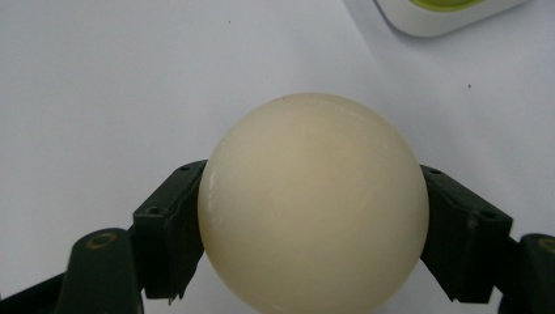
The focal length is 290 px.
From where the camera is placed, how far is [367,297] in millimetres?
69

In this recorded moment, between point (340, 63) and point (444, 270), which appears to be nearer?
point (444, 270)

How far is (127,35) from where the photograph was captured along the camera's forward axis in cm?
17.0

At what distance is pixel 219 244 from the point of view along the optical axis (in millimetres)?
73

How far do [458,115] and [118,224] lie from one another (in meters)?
0.185

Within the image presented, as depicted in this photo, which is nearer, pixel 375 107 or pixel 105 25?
pixel 375 107

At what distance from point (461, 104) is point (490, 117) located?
1.5 centimetres

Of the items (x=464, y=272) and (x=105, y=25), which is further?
(x=105, y=25)

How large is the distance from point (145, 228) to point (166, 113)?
107 millimetres

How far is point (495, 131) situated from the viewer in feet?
0.474

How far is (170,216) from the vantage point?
66mm

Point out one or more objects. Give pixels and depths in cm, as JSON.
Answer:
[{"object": "soap", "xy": [313, 203], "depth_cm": 7.0}]

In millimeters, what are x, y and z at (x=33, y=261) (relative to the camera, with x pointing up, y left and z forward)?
(-54, 125, 146)

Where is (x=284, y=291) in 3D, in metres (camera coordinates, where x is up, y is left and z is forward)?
(-0.033, -0.002, 0.069)

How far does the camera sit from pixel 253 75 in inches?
6.27

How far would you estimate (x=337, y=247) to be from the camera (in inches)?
2.69

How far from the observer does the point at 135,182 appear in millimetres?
150

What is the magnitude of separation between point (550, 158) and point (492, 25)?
0.078 metres
